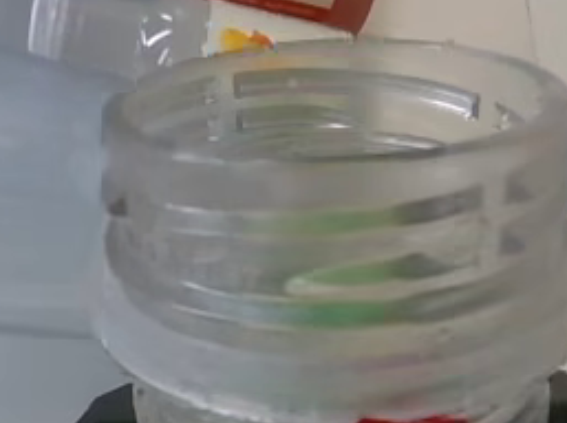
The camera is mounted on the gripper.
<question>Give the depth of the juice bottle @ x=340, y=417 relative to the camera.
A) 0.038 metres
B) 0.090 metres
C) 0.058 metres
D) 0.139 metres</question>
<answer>C) 0.058 metres</answer>
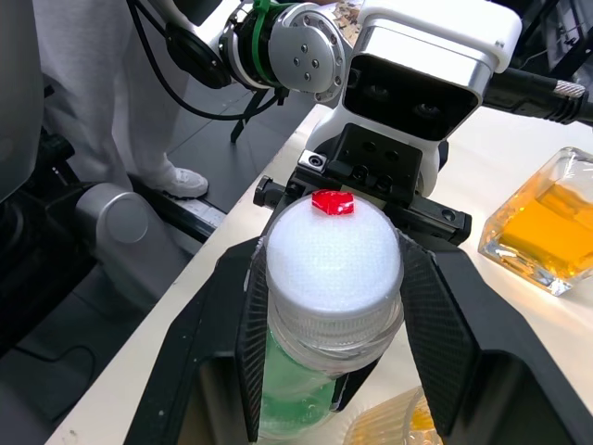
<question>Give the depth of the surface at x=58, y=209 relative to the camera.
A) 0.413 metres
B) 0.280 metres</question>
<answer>A) 0.413 metres</answer>
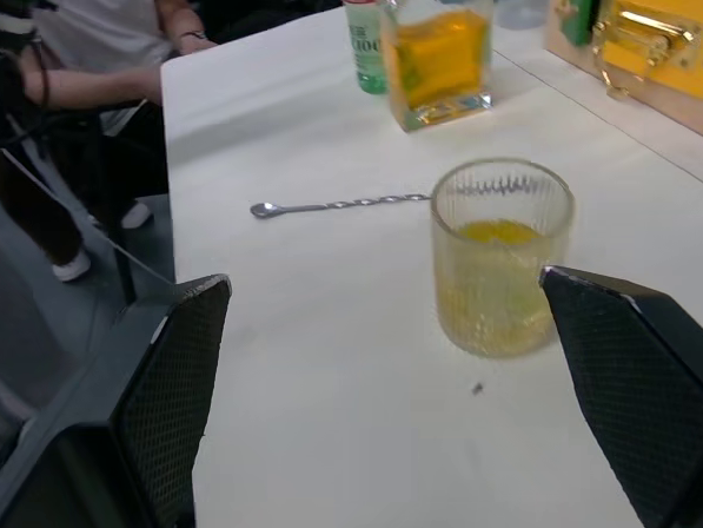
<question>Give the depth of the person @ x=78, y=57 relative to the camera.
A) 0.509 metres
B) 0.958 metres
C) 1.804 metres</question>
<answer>B) 0.958 metres</answer>
